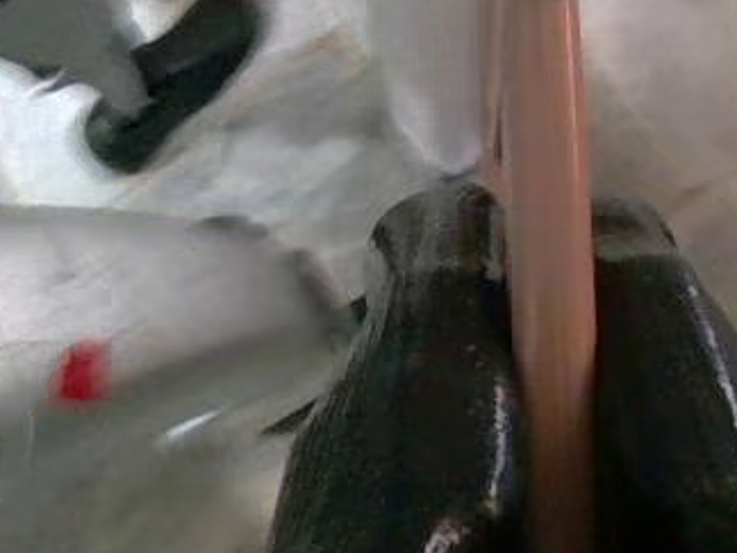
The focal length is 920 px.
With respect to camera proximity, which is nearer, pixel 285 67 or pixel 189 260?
pixel 189 260

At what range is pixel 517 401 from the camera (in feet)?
0.207

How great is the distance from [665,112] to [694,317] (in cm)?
70.9

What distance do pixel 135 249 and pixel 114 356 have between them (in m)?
0.039

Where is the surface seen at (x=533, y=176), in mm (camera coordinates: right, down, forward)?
(12, -7, 66)

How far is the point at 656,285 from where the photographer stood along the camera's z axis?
6.7 centimetres

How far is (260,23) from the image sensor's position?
76.2 centimetres

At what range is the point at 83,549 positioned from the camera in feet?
2.586

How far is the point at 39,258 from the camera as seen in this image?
26.6 centimetres

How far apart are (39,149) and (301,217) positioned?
233mm

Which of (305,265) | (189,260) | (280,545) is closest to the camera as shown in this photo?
(280,545)

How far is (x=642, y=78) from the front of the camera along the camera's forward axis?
72.8cm

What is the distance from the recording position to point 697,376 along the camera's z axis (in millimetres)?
60

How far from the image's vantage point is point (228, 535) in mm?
765

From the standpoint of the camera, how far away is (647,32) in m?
0.732

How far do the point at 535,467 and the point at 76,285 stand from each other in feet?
0.744

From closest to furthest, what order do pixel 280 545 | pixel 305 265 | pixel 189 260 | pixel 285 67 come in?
pixel 280 545
pixel 189 260
pixel 305 265
pixel 285 67

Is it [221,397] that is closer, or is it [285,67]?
[221,397]

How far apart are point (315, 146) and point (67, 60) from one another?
0.771 feet

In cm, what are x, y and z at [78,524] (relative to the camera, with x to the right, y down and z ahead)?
(-22.5, 19.5, 79.0)

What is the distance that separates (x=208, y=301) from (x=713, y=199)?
51.7 centimetres

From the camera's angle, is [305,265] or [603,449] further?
[305,265]

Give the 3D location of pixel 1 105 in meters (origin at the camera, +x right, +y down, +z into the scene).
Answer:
(-0.305, -0.145, 0.823)
